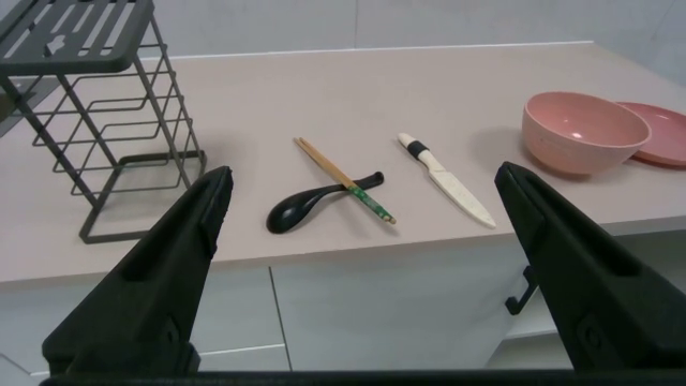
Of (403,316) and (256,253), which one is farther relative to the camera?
(403,316)

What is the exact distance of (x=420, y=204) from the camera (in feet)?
1.438

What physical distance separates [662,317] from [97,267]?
0.445 metres

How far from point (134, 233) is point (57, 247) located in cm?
8.8

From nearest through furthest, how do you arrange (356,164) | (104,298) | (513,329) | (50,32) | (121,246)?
(104,298)
(50,32)
(121,246)
(356,164)
(513,329)

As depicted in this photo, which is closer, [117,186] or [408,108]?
[117,186]

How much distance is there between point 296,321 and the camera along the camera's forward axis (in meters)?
0.492

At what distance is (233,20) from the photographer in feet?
2.491

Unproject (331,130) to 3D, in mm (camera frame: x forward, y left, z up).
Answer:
(566, 17, 110)

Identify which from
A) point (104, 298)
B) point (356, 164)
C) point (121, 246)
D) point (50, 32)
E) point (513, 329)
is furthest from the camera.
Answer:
point (513, 329)

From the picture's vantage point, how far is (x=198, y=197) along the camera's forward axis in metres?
0.109

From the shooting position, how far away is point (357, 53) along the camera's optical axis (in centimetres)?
82.8

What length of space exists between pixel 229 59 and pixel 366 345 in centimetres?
66.4

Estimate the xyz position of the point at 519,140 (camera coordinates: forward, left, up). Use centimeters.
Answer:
(54.8, -27.8, 9.0)

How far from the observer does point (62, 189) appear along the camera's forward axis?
18.13 inches

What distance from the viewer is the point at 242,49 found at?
31.68 inches

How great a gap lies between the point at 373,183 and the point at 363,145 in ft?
0.320

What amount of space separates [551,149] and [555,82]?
367 millimetres

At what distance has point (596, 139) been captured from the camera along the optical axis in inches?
19.86

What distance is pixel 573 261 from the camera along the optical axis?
3.42 inches

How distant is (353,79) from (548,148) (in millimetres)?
399

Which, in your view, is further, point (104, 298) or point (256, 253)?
point (256, 253)

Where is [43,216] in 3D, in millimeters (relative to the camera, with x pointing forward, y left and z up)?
(425, 364, -21)
